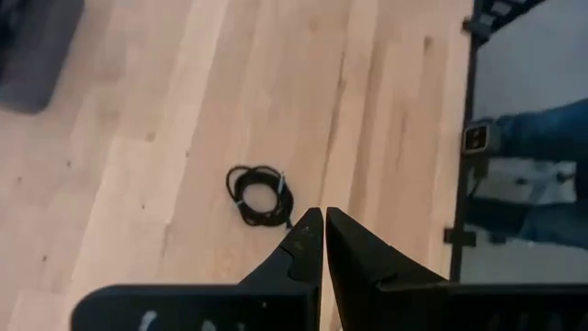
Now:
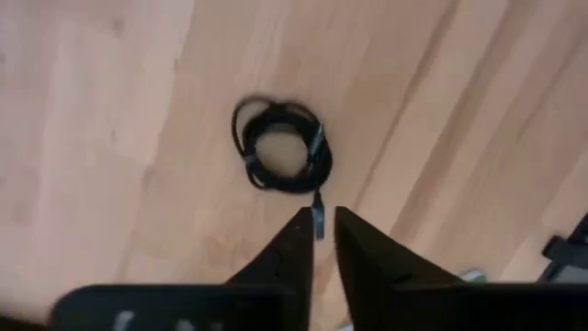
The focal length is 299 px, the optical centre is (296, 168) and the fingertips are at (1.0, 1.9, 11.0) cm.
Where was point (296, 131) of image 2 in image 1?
[267, 184]
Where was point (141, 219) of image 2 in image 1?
[162, 267]
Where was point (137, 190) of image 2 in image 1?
[159, 243]
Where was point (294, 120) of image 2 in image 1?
[264, 176]
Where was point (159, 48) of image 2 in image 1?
[176, 145]
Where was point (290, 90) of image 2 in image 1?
[258, 161]
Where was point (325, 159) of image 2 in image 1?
[288, 197]
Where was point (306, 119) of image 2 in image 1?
[271, 174]
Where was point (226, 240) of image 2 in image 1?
[228, 272]
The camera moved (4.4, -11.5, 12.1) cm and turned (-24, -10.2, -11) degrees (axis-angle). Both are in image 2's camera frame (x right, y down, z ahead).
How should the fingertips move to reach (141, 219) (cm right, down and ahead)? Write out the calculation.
In image 1: (162, 267)
Lens distortion: small
Without the rotation = (162, 267) rotated by (24, 10.2, 11) degrees = (222, 117)
Disparity in y = 117 - 219 = -102 px
Pixels from centre = 117 - 168 = -51 px
Depth = (focal length * move down - pixels from centre * move ahead) / disparity = (299 * (-11.5) - (-51) * 12.1) / (-102) = (-3438.5 - (-617.1)) / (-102) = -2821.4 / (-102) = 27.7 cm
Right of the camera = (x - centre x) * depth / focal length = (141 - 296) * 27.7 / 299 = -14.4 cm
Down from the camera = (y - centre y) * depth / focal length = (219 - 168) * 27.7 / 299 = 4.7 cm
Offset = (right, down, depth) - fingertips = (-14.4, 4.7, 27.7) - (1.0, 1.9, 11.0) = (-15.4, 2.8, 16.7) cm
Is that point where the fingertips would close? no
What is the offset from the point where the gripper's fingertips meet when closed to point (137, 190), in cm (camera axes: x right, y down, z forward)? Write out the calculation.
In image 1: (159, 243)
Lens distortion: small
Without the rotation = (159, 243) rotated by (24, 10.2, 11) degrees = (220, 94)
Disparity in y = 94 - 190 = -96 px
Pixels from centre = 94 - 168 = -74 px
Depth = (focal length * move down - pixels from centre * move ahead) / disparity = (299 * (-11.5) - (-74) * 12.1) / (-96) = (-3438.5 - (-895.4)) / (-96) = -2543.1 / (-96) = 26.5 cm
Right of the camera = (x - centre x) * depth / focal length = (137 - 296) * 26.5 / 299 = -14.1 cm
Down from the camera = (y - centre y) * depth / focal length = (190 - 168) * 26.5 / 299 = 1.9 cm
Offset = (right, down, depth) - fingertips = (-14.1, 1.9, 26.5) - (1.0, 1.9, 11.0) = (-15.1, 0.0, 15.5) cm
Is that point where the fingertips would close? no
